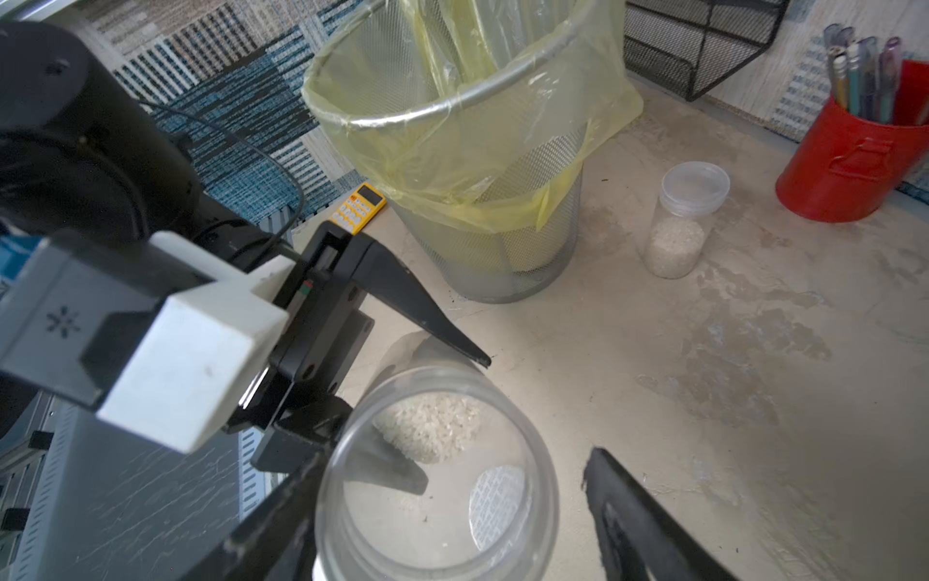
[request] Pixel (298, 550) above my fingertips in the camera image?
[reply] No.
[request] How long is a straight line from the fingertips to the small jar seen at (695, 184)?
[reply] 13.5 in.
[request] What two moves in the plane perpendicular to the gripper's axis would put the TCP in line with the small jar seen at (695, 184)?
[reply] 8.7 in right, then 1.2 in up.
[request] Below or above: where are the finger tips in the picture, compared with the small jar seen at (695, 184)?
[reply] Below.
